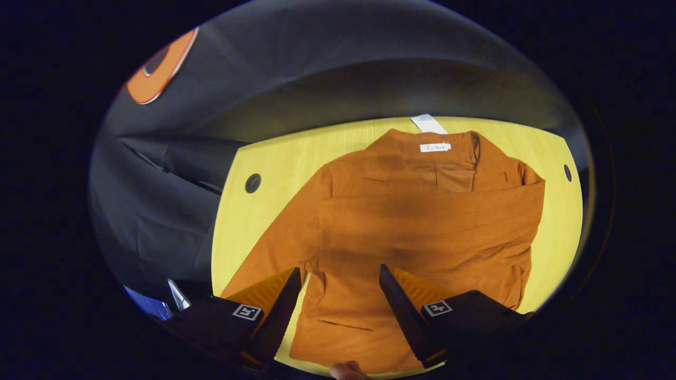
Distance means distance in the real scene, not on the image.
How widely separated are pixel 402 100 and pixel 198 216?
0.837 meters

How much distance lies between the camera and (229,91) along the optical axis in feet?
0.575

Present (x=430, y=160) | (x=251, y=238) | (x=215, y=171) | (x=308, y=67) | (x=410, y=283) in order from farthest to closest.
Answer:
(x=215, y=171)
(x=251, y=238)
(x=430, y=160)
(x=308, y=67)
(x=410, y=283)

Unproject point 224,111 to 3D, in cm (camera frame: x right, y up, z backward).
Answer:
(-21.4, 17.6, -22.6)

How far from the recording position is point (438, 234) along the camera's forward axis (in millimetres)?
202

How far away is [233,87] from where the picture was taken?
17.0 centimetres

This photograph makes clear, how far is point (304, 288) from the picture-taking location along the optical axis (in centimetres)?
24.5

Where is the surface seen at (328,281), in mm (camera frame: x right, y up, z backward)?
(-17, -155, -235)

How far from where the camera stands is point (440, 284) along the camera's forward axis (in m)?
0.176

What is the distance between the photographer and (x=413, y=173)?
25.1 cm

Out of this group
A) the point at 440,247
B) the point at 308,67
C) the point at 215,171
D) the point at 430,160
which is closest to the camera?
the point at 308,67

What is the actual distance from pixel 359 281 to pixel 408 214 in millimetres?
133

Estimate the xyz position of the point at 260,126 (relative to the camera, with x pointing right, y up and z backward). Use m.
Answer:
(-0.178, 0.174, -0.326)

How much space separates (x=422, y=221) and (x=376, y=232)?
69 mm

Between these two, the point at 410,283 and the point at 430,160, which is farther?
the point at 430,160

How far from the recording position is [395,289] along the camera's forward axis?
99mm

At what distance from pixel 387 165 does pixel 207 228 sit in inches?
31.98

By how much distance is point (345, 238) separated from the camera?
248 mm

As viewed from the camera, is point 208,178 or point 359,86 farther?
point 208,178

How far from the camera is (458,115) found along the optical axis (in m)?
0.258

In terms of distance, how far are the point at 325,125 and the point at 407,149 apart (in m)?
0.196

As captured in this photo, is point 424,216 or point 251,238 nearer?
point 424,216

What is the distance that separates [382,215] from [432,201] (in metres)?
0.079
